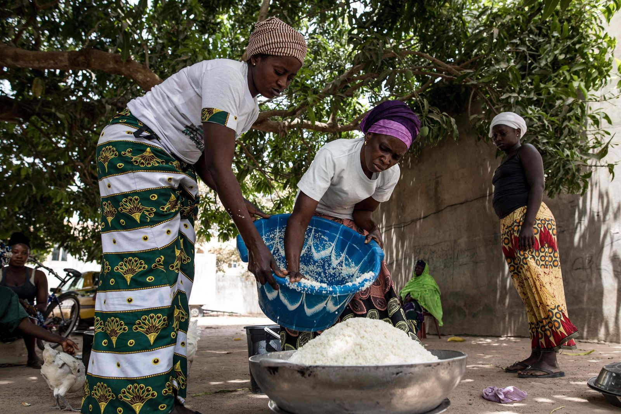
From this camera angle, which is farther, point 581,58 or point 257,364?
point 581,58

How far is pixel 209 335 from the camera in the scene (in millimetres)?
8750

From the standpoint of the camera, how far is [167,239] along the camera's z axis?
74.1 inches

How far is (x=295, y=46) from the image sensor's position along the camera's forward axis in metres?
1.91

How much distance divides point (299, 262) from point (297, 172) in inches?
208

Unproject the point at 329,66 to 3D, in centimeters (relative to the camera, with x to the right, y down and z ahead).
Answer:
(27, -198, 677)

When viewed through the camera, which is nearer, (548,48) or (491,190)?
(548,48)

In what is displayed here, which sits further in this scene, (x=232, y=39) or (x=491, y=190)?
(x=232, y=39)

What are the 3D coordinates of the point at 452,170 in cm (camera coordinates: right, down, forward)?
(205, -52, 695)

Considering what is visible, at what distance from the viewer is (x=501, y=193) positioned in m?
3.67

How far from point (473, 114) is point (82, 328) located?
28.1ft

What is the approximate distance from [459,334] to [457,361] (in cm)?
559

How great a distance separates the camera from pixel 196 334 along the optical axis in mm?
3311

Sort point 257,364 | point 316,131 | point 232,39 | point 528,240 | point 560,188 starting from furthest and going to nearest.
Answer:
point 232,39 > point 316,131 > point 560,188 > point 528,240 > point 257,364

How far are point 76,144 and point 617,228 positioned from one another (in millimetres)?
6378

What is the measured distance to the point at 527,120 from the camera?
4.83 m

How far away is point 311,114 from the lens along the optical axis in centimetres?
457

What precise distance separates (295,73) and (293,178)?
521cm

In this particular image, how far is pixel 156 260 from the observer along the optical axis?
1827 mm

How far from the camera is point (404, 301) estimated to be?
6.47 m

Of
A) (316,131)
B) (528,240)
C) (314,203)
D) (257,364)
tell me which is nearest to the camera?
(257,364)

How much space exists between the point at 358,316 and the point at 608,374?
140 cm

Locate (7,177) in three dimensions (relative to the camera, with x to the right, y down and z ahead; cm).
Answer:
(-425, -42, 675)
